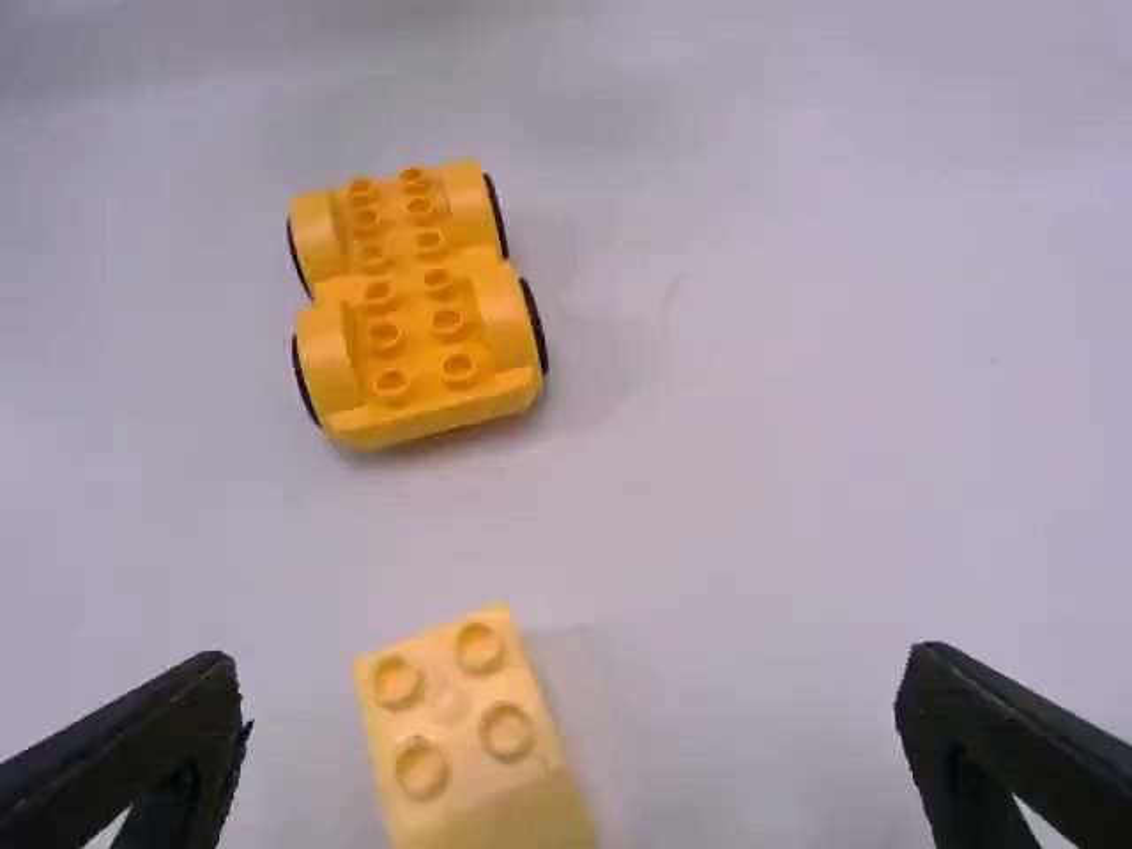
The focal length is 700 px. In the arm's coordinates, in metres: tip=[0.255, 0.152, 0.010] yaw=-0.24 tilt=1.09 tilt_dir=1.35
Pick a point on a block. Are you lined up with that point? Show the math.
Block: pixel (464, 733)
Where the gripper would land, going straight down: (586, 764)
Gap right in the picture ≈ -0.021 m
Gap up in the picture ≈ 0.001 m
Picture right, in the arm's axes = (cos(yaw), sin(yaw)) = (cos(-0.24), sin(-0.24)) = (0.971, -0.238)
Picture up, in the arm's axes = (-sin(yaw), cos(yaw)) = (0.238, 0.971)
Move = gap right × picture right + gap up × picture up = -0.021 × (0.971, -0.238) + 0.001 × (0.238, 0.971) = (-0.020, 0.006) m
New position = tip + move = (0.255, 0.152) + (-0.020, 0.006) = (0.235, 0.158) m
Distance to move = √((-0.020)² + 0.006²) = 0.021 m
Lined up (within 0.02 m)? 0.021 ≥ 0.02, so no
